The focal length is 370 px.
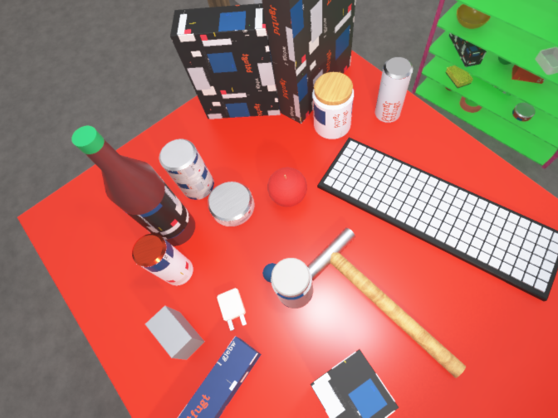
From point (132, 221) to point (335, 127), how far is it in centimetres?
44.3

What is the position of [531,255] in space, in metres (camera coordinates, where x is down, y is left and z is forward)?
(0.079, -0.432, 0.609)

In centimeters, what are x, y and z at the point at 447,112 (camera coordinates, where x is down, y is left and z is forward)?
(-49.4, -85.9, 183.1)

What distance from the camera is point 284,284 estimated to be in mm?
546

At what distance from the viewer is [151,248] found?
563 mm

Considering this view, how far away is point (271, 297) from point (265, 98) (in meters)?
0.40

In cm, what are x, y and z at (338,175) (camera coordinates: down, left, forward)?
(-6.6, -11.7, 71.5)

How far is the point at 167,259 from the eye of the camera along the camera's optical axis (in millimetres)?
574

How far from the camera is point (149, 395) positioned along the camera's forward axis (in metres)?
0.60

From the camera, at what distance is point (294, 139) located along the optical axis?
0.78 metres

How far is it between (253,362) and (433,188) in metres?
0.45

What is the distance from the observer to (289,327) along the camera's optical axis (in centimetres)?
62.1

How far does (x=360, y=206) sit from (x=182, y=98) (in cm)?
165.9

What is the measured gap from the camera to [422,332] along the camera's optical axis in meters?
0.57

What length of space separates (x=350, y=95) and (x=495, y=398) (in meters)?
0.55

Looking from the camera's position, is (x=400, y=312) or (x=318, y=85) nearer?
(x=400, y=312)

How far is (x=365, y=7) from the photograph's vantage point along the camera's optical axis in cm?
220.7

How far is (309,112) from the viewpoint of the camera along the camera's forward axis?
795mm

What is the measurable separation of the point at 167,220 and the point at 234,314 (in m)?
0.20
